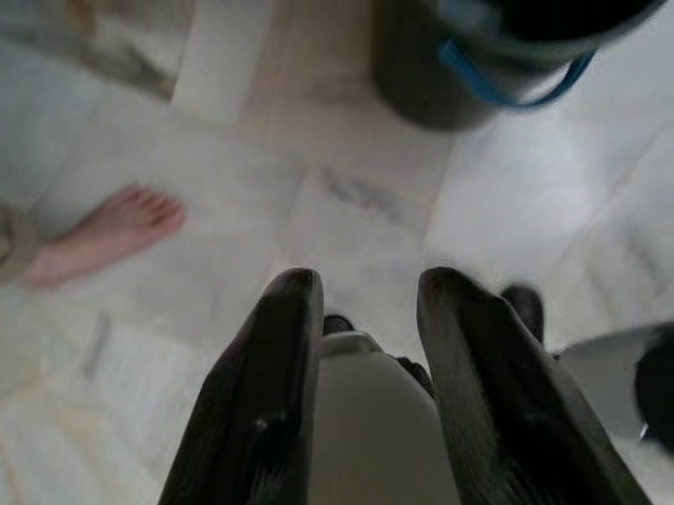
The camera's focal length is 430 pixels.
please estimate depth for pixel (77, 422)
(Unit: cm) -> 63.1 centimetres.
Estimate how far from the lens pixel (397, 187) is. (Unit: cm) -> 64.2 centimetres.
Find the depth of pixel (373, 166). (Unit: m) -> 0.645 metres.
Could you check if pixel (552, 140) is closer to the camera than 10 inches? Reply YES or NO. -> NO.
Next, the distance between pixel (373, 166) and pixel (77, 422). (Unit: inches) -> 23.0 inches.
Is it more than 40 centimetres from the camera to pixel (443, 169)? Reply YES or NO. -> YES.
